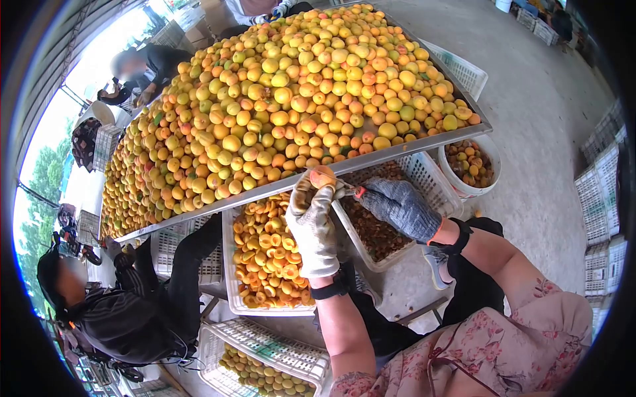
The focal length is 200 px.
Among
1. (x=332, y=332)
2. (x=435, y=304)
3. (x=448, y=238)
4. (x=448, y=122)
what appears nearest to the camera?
(x=448, y=238)

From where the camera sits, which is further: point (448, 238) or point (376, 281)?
point (376, 281)

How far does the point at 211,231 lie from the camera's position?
0.762 m

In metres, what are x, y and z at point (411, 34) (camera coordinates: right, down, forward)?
(0.345, -0.598, 0.563)

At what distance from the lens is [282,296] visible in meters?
0.603

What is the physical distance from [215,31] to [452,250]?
2.819 metres

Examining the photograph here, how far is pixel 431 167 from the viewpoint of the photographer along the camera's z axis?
592 millimetres

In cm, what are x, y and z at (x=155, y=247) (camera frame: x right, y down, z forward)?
(-87.8, 31.0, 77.0)

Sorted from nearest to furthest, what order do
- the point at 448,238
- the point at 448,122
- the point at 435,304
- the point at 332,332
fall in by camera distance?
1. the point at 448,238
2. the point at 332,332
3. the point at 448,122
4. the point at 435,304

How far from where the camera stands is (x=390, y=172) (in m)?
0.851

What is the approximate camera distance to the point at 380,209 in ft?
0.875

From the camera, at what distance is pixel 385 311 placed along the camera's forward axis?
693 mm

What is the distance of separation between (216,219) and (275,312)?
1.670 feet

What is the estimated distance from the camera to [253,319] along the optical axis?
78.0 cm

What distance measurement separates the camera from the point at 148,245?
29.06 inches

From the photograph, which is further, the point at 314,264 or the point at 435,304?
the point at 435,304

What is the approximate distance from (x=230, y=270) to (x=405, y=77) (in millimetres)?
845

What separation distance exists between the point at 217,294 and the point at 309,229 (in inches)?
37.05

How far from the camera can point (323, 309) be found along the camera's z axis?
0.285 meters

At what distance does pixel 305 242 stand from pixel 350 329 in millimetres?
169

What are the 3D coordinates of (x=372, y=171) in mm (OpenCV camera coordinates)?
(225, -78, 893)

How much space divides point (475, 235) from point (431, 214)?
0.089 m
